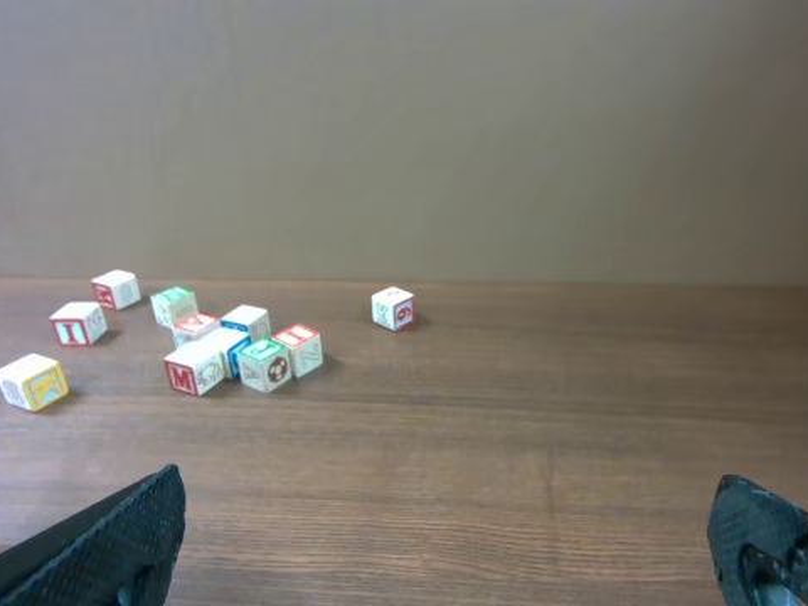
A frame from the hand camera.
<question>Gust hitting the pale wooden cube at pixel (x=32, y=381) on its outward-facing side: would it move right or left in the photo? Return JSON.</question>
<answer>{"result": "right"}</answer>
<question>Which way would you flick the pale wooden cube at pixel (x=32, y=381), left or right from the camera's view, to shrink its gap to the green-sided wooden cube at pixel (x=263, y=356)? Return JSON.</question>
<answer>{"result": "right"}</answer>
